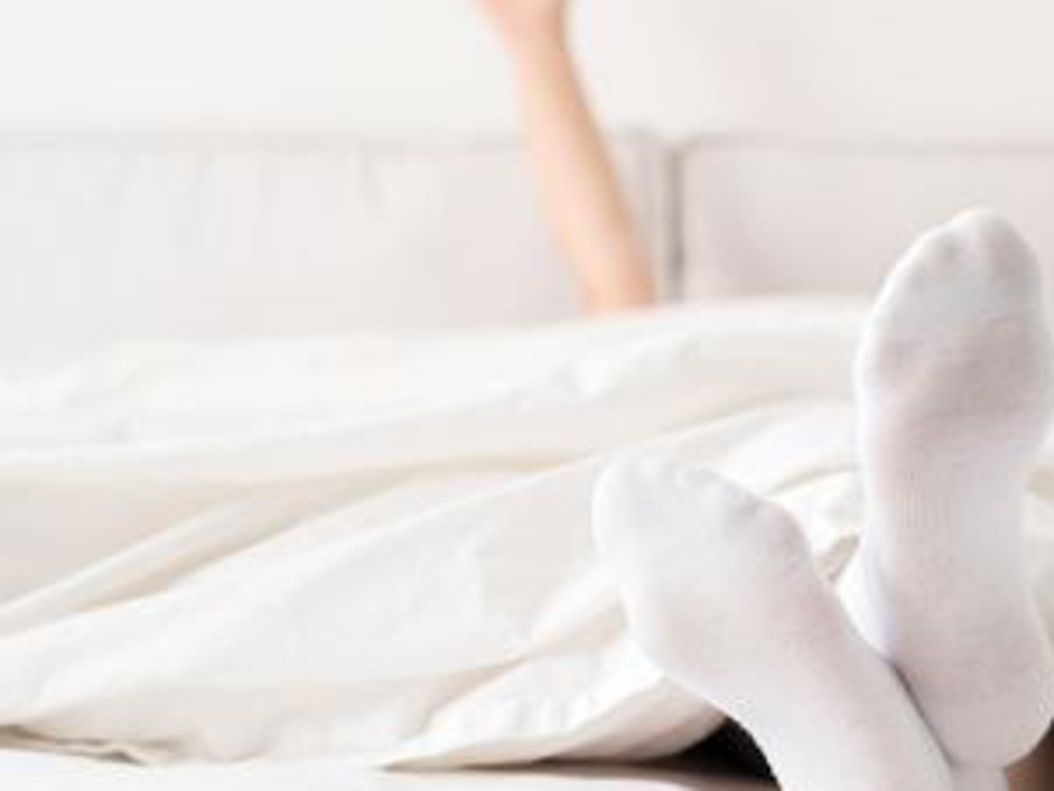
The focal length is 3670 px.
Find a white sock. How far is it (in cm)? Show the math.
Position in the image: (954, 488)
Edge pixels: (954, 222), (961, 761)
Apparent size = √((961 - 954)² + (761 - 222)²) = 539 px
Actual size ≈ 25.0 cm
Depth = focal length · actual size / apparent size = 3670 · 25.0 / 539 = 170.2 cm
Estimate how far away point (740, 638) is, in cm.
169.3
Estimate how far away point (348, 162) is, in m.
2.704
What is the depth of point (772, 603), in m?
1.687
